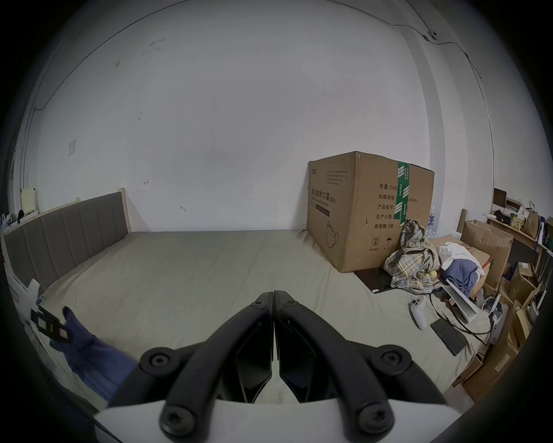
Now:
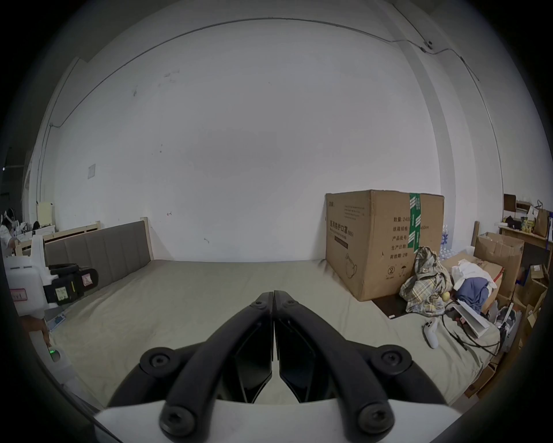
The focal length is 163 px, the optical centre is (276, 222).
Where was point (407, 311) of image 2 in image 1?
[392, 287]
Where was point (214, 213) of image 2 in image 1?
[191, 180]
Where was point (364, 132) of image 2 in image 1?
[353, 103]
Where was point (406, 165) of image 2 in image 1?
[395, 141]
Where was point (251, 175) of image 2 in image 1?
[230, 139]
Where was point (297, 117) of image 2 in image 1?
[282, 82]
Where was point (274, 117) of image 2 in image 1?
[258, 82]
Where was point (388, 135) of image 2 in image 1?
[378, 109]
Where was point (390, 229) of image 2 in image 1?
[375, 196]
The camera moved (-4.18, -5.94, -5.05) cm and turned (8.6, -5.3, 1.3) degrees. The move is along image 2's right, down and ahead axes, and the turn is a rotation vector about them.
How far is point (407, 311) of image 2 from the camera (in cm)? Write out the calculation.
In image 1: (392, 287)
Lens distortion: too large to triangulate
Depth by eye ≈ 46.9 cm
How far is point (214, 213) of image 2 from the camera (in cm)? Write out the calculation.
In image 1: (191, 180)
Lens distortion: too large to triangulate
Depth by eye ≈ 117.6 cm
